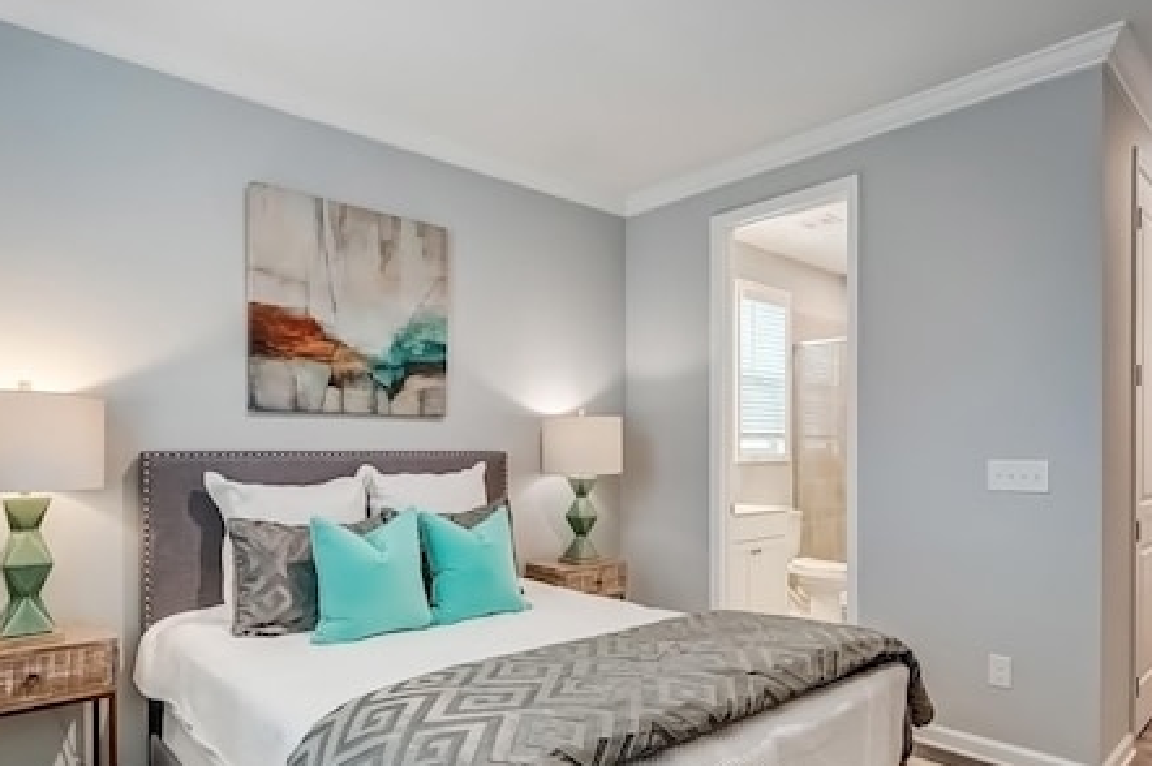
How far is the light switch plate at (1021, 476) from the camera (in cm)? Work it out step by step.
Endpoints: (985, 475), (1049, 476)
Physical size ≈ 24.4 cm
Size in pixels = sqrt((1049 - 985)^2 + (476 - 475)^2) = 64 px
Focal length ≈ 760 px
Distance = focal length * physical size / size in pixels = 760 * 24.4 / 64 = 289.8 cm
